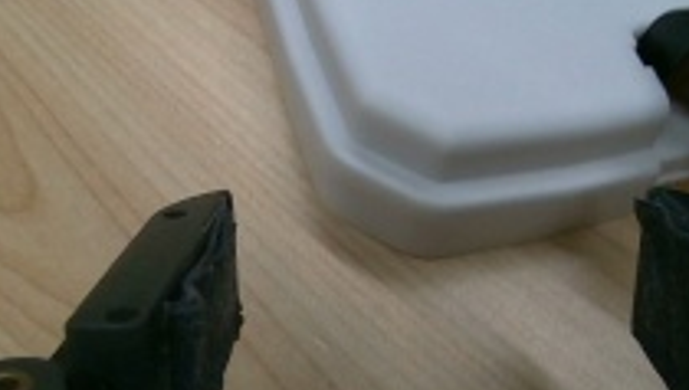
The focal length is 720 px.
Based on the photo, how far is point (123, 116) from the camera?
142mm

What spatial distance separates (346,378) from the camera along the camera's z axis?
0.395 ft

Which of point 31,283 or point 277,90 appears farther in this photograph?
point 277,90

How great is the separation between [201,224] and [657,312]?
0.06 meters

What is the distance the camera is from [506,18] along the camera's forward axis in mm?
122

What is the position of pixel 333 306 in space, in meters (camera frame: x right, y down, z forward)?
(-0.002, 0.020, 0.126)

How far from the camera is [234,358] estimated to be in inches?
4.76

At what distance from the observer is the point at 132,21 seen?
0.15 m

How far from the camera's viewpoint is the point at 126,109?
0.469 feet

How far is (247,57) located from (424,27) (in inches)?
1.80

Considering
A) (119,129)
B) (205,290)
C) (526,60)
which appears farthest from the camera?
(119,129)

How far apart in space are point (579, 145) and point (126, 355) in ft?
0.26

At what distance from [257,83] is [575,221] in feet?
0.23

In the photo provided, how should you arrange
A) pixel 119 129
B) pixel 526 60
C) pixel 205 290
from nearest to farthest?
pixel 205 290, pixel 526 60, pixel 119 129

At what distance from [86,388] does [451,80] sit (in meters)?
0.07

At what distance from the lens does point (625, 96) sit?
0.12 m

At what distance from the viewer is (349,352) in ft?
0.40

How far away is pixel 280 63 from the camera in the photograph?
0.452 ft

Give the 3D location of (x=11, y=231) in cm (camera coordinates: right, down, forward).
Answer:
(-5.9, 0.6, 13.0)

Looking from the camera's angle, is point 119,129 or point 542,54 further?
point 119,129

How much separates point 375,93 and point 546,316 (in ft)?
0.17

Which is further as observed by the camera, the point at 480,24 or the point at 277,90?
the point at 277,90

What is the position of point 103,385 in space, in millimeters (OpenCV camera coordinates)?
(-22, 18, 67)
